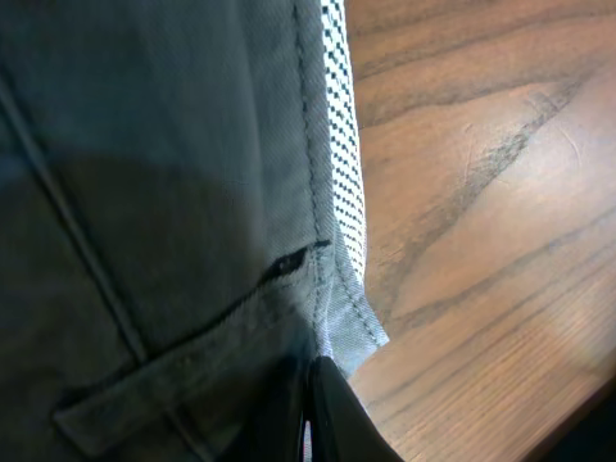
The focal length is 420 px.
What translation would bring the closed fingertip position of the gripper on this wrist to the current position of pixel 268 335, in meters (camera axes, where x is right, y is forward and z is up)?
(-0.007, 0.000, 0.010)

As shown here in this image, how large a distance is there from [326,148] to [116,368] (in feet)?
0.203

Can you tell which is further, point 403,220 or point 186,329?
point 403,220

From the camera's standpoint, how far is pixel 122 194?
73 mm

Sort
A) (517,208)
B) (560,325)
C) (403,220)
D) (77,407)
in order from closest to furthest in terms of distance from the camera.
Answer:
(77,407)
(403,220)
(517,208)
(560,325)

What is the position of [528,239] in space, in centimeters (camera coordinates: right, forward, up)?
(7.7, 14.6, -0.3)

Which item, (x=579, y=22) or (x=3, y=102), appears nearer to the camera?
(x=3, y=102)

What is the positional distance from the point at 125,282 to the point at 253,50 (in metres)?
0.049

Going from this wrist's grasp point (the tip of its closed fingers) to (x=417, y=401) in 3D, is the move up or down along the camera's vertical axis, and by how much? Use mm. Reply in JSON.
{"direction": "down", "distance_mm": 26}

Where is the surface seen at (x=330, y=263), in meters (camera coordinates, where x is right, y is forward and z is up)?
(0.005, 0.098, -0.008)

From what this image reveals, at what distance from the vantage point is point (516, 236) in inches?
5.60

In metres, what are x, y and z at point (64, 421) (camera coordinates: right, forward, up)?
(-0.048, 0.082, -0.038)

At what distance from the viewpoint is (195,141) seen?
2.98 inches

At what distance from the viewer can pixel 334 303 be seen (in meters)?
0.103

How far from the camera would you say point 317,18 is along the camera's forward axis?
0.076 meters

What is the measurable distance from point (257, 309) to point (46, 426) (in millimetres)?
47

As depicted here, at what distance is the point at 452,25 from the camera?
9.7cm

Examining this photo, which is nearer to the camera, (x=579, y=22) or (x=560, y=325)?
(x=579, y=22)

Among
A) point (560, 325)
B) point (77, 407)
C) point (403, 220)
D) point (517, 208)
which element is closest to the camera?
point (77, 407)

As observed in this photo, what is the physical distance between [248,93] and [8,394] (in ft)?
0.232

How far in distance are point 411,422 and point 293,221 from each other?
10.0cm

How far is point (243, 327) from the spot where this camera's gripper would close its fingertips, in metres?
0.018

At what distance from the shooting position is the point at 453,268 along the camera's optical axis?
0.427ft

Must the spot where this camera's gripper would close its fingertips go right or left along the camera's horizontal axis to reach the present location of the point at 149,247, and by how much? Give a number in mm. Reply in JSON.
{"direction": "left", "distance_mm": 28}

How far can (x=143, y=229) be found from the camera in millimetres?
77

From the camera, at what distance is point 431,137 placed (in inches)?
4.19

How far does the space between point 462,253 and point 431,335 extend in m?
0.029
